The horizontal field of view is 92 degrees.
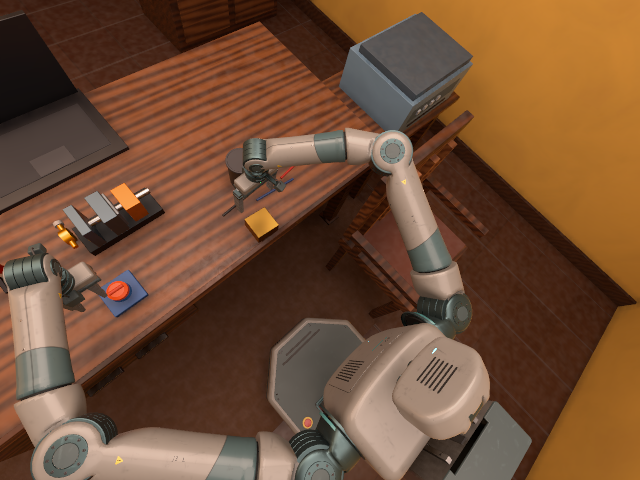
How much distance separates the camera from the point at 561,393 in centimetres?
198.0

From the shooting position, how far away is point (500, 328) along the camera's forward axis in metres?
2.063

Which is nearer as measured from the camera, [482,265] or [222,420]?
[222,420]

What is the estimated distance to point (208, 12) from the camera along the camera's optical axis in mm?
2257

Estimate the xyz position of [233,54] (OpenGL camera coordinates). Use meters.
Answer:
(-0.409, 0.877, -1.451)

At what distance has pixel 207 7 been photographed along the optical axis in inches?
87.52

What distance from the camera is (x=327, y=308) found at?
188.6cm

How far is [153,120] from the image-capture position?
1247 mm

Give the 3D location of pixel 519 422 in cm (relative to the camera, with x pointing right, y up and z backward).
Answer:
(121.2, -110.9, -186.5)

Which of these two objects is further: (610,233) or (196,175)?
(610,233)

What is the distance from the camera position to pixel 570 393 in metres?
1.992

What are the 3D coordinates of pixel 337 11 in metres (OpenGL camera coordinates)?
(0.147, 1.917, -2.575)

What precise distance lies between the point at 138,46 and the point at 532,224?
333.5 centimetres

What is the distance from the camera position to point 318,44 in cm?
270.4

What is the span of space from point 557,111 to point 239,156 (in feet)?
6.402

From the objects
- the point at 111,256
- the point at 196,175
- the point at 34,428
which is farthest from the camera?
the point at 196,175

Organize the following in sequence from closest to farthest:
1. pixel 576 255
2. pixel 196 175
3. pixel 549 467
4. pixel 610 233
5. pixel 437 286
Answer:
pixel 437 286
pixel 196 175
pixel 549 467
pixel 610 233
pixel 576 255

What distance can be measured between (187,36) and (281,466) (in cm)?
274.2

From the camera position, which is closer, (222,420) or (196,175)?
(196,175)

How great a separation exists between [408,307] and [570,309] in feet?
5.269

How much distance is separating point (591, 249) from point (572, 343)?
0.688 metres

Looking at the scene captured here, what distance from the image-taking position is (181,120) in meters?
1.272

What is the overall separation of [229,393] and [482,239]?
199.4 centimetres
